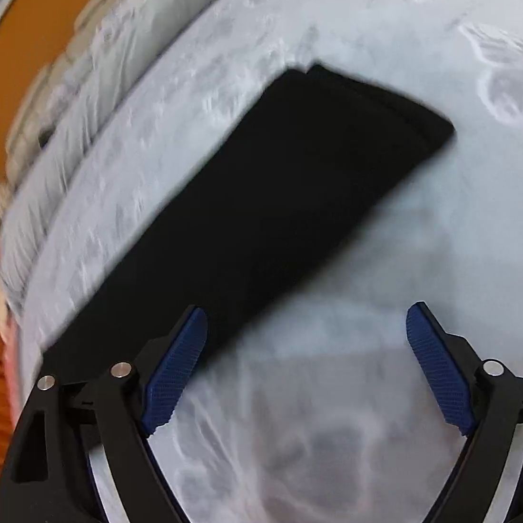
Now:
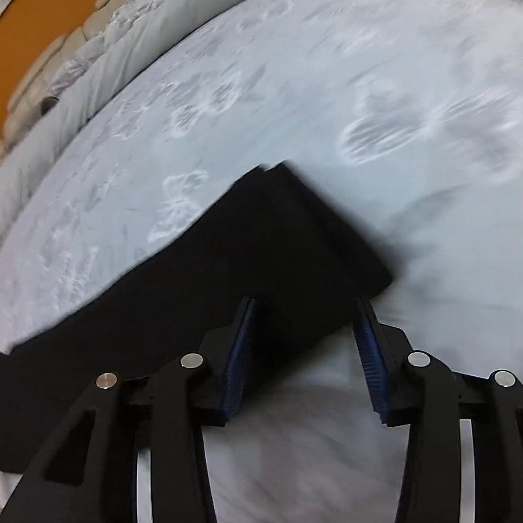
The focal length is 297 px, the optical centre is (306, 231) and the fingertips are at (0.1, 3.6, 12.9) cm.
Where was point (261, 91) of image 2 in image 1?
[328, 51]
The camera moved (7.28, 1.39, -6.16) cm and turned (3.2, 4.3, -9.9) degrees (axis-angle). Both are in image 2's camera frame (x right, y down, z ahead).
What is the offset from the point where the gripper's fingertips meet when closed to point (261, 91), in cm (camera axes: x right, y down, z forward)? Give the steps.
In image 1: (328, 51)
Lens distortion: too large to triangulate
Depth: about 28.3 cm
Right of the camera: about -4.7 cm
Down from the camera: about -14.8 cm
From the fingertips = (right, down, depth) - fingertips = (-4.7, -14.8, 28.3) - (0.1, 3.6, 12.9) = (-4.8, -18.4, 15.4) cm
If I closed now, would that point be between the fingertips? no
